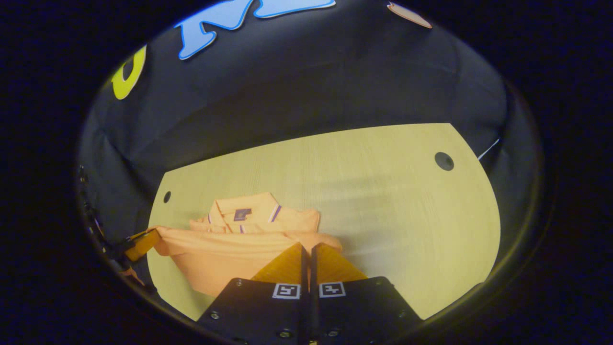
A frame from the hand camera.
**Question:** Between point 349,247 and point 225,81, what's closest to the camera? Answer in a sentence.
**Answer:** Between point 349,247 and point 225,81, the lens is nearest to point 349,247.

**Question:** Between point 430,116 and point 429,164, what's closest to the camera? Answer in a sentence.
**Answer:** Between point 430,116 and point 429,164, the lens is nearest to point 429,164.

**Question:** Between point 418,213 and point 389,191, what's closest to the camera? Answer in a sentence.
**Answer:** Between point 418,213 and point 389,191, the lens is nearest to point 418,213.

**Question:** the depth at point 319,203? Answer in a sentence.
**Answer:** In this image, the depth of point 319,203 is roughly 30.6 cm.

